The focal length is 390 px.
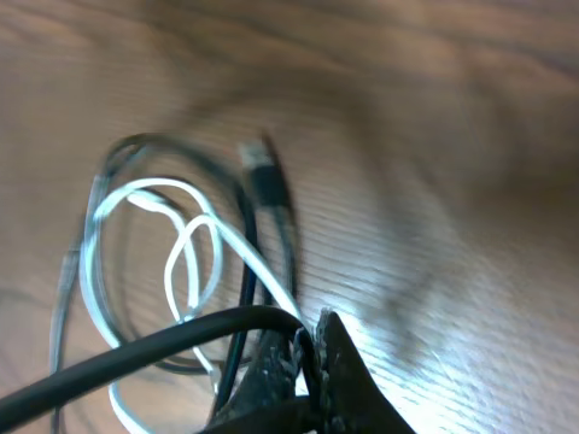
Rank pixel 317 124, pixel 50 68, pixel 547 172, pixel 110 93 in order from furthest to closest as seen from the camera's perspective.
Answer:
1. pixel 50 68
2. pixel 110 93
3. pixel 317 124
4. pixel 547 172

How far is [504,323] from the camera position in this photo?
14.4 centimetres

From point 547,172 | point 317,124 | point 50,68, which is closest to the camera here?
point 547,172

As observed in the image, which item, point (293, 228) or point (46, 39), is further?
point (46, 39)

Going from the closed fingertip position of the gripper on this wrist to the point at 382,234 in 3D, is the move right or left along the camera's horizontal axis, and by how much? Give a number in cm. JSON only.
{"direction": "right", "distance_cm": 3.8}

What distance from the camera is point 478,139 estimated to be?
14.8 cm

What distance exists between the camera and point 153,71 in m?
0.232

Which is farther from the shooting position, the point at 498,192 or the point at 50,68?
the point at 50,68

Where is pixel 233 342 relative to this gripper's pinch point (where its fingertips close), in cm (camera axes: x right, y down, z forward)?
(-2.9, 2.8, 9.9)

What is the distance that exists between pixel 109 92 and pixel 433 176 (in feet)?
0.680

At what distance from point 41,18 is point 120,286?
0.208 m

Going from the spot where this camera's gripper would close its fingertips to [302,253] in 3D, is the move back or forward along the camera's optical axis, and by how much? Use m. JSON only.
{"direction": "forward", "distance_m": 0.090}

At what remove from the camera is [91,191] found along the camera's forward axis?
260mm

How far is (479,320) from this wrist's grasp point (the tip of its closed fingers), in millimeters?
89

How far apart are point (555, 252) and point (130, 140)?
0.743 feet

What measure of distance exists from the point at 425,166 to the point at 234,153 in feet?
0.315

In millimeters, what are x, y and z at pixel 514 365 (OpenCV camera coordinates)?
(83, 55, 142)

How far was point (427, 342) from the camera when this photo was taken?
0.515 ft

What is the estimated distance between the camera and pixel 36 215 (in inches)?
11.45

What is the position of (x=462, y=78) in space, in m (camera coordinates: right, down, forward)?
(0.068, -0.054, 0.151)

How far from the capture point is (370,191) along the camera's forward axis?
16.9 cm

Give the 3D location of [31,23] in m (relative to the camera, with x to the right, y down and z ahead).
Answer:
(-0.193, -0.145, 0.294)

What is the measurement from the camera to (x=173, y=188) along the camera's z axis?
22.4 cm

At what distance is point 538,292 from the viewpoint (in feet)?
0.454

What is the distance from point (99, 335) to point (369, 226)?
194 millimetres

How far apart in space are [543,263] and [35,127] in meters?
0.330
